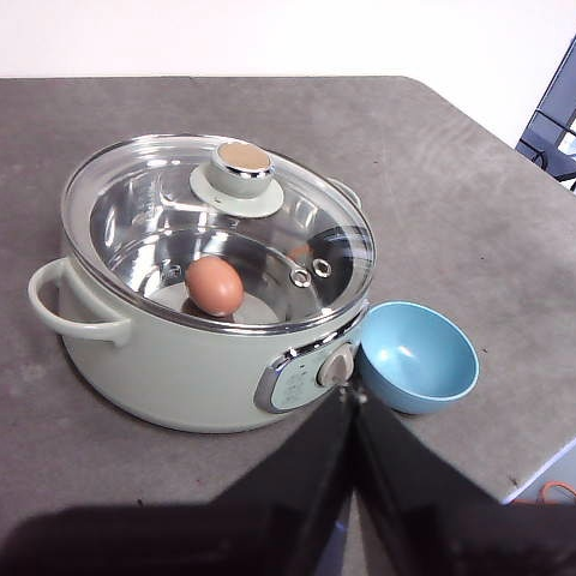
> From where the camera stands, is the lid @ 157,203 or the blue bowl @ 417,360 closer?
The lid is closer.
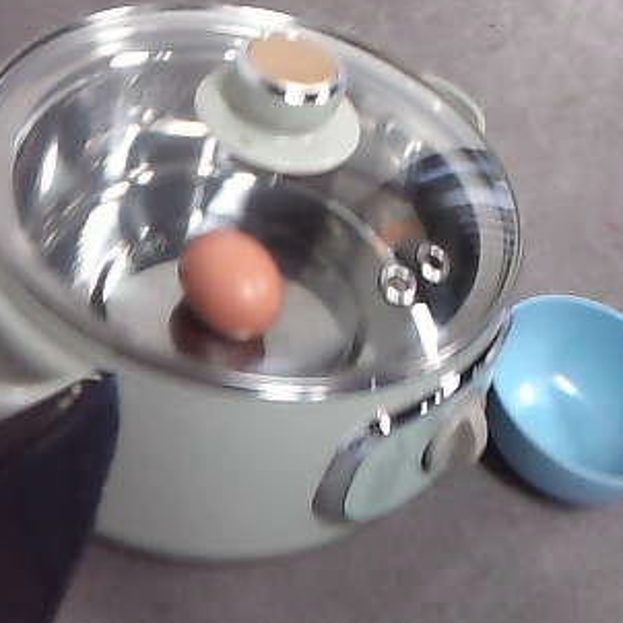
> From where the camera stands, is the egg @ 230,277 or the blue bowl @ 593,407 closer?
The egg is closer.
